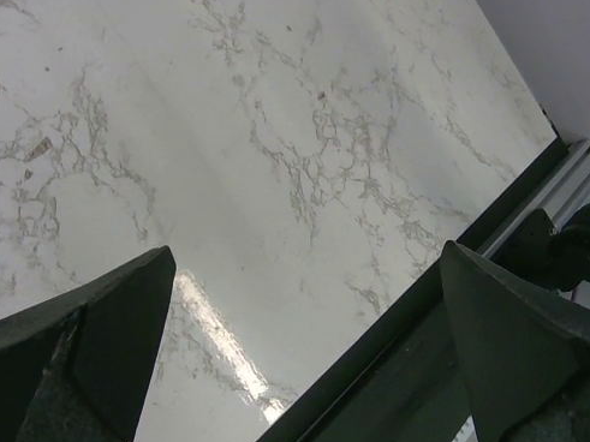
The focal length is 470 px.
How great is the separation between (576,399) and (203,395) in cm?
36.1

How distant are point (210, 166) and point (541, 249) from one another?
0.39 metres

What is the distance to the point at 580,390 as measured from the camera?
0.07m

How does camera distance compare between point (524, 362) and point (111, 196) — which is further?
point (111, 196)

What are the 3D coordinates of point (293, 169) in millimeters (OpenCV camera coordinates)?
(-1, -52, 478)

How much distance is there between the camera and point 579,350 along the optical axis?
2.92 inches

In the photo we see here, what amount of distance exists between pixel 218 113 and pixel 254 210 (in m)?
0.10

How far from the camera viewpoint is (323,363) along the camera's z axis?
1.477 ft

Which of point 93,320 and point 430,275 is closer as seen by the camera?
point 93,320

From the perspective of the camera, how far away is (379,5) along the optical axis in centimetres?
58.6

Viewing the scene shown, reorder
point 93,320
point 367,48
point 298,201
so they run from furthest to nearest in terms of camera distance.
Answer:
1. point 367,48
2. point 298,201
3. point 93,320

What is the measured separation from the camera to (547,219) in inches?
24.97

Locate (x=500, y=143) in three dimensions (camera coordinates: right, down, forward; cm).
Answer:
(28.5, -10.7, 63.8)

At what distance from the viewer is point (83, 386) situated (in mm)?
94

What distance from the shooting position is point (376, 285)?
49.6 cm

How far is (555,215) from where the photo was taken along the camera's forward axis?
659 mm

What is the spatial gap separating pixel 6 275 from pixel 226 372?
186mm

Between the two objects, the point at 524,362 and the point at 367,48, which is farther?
the point at 367,48

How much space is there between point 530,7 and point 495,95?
0.569 feet

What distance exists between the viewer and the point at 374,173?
52.5cm

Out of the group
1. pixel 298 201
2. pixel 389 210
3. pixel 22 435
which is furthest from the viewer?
pixel 389 210

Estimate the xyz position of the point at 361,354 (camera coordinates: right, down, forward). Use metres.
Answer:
(0.066, 0.133, 0.473)

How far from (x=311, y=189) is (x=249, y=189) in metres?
0.07
